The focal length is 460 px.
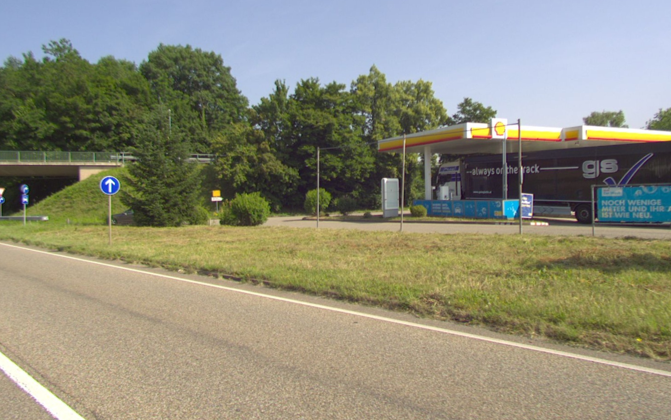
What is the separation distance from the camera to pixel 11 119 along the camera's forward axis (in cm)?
6937

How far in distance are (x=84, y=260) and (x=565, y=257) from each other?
13.1 meters

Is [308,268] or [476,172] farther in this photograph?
[476,172]

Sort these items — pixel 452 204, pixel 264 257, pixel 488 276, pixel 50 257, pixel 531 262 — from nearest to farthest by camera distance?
pixel 488 276, pixel 531 262, pixel 264 257, pixel 50 257, pixel 452 204

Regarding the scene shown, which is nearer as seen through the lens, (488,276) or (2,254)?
(488,276)

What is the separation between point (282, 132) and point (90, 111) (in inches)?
979

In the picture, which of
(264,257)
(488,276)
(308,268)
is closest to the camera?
(488,276)

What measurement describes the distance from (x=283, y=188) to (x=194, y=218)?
1804cm

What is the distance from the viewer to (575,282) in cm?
695

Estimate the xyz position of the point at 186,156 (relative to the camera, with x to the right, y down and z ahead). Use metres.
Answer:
(-9.51, -3.37, 29.58)

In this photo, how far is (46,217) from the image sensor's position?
40800mm

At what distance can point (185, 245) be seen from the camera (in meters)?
15.8

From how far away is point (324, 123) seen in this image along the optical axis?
151ft

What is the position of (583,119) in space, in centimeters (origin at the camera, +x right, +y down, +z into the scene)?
(4306, -1523, 7822)

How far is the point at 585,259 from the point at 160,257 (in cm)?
1022

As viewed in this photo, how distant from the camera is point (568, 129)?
97.1ft

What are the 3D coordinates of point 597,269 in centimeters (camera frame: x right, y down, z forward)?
(454, 100, 787)

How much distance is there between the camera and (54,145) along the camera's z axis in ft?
192

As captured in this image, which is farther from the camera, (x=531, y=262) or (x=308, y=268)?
(x=308, y=268)

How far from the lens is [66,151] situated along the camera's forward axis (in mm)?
58909

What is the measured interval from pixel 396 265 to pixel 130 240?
12467 mm

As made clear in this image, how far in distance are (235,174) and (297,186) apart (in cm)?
637

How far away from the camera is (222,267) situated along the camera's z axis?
1013 cm
